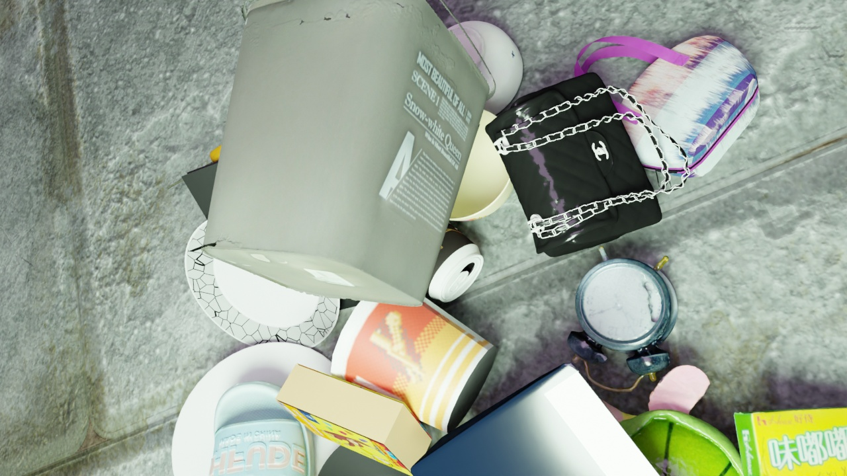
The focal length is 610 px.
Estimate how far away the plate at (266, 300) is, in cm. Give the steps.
Edges: (186, 247), (331, 332)
Real size ≈ 19.3 cm
Size in pixels = √((331 - 186)² + (332 - 247)²) = 168 px
Distance = focal length · real size / size in pixels = 610 · 19.3 / 168 = 70.1 cm
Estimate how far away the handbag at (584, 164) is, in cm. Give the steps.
Edges: (548, 85), (610, 242)
Real size ≈ 14.9 cm
Size in pixels = √((610 - 548)² + (242 - 85)²) = 169 px
Distance = focal length · real size / size in pixels = 610 · 14.9 / 169 = 53.8 cm
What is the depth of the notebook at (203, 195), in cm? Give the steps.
Edges: (198, 168), (342, 309)
Real size ≈ 22.5 cm
Size in pixels = √((342 - 198)² + (309 - 168)²) = 202 px
Distance = focal length · real size / size in pixels = 610 · 22.5 / 202 = 67.9 cm
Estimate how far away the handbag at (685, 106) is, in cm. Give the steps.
Edges: (574, 73), (755, 73)
Real size ≈ 17.5 cm
Size in pixels = 755 - 574 = 181 px
Distance = focal length · real size / size in pixels = 610 · 17.5 / 181 = 59.0 cm
